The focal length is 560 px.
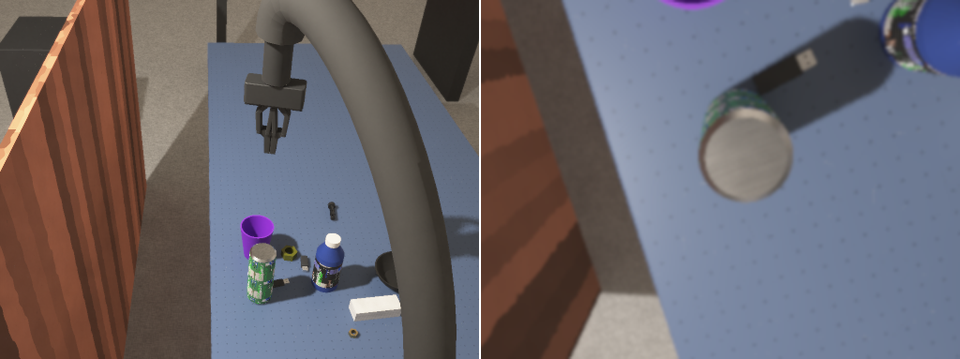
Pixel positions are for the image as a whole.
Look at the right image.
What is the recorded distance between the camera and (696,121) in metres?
0.439

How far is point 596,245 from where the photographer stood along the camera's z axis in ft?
4.129

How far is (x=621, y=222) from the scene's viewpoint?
1.246 m

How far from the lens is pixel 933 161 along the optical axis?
448 millimetres

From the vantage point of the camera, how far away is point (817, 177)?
0.450 m

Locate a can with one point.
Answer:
[744, 148]

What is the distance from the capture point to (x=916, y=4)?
1.162 ft

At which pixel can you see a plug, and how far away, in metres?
(782, 72), 0.424 metres

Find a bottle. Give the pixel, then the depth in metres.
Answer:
(956, 26), 0.314 metres

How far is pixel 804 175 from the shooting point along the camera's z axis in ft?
1.476

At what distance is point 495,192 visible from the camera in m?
0.889
